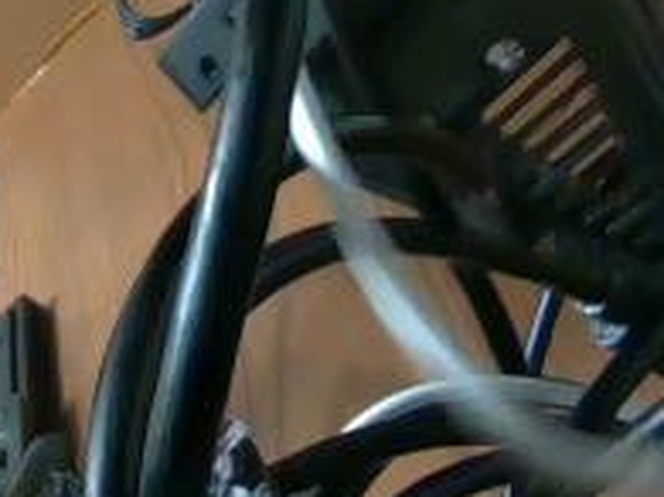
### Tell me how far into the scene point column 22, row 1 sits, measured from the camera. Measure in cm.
95.9 cm

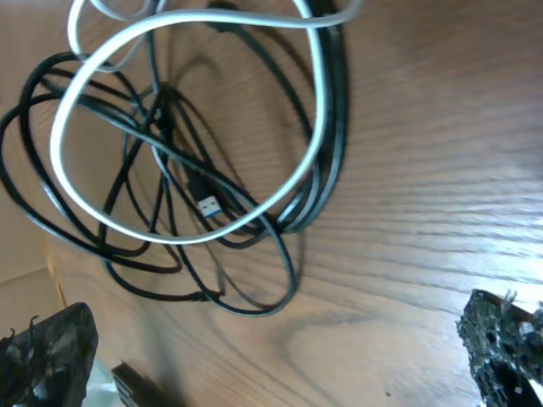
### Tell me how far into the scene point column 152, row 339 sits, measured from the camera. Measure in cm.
45.6 cm

